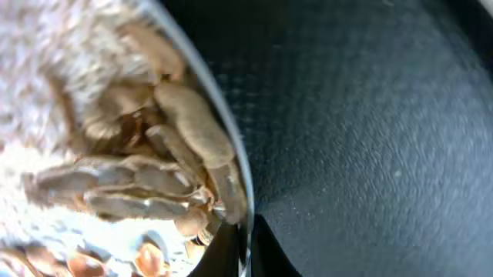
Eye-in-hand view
What left/right and up/down correction puts the food scraps at (x=186, y=124) dead ahead of the jaws, in centimetres? Tell me briefly.
Answer: Move 1.9 centimeters left and 4.1 centimeters up to align with the food scraps at (x=186, y=124).
how far forward must the claw go to be level with the food scraps at (x=186, y=124)
I need it in centimetres. Tell me briefly.
Answer: About 0.5 centimeters, forward only.
